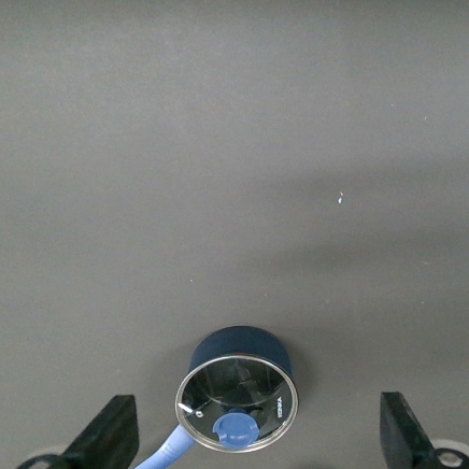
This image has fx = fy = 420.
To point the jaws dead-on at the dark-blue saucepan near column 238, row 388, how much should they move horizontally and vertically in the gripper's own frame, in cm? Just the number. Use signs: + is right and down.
[-5.9, 15.5]
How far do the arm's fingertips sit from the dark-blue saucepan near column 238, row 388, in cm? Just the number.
44.9
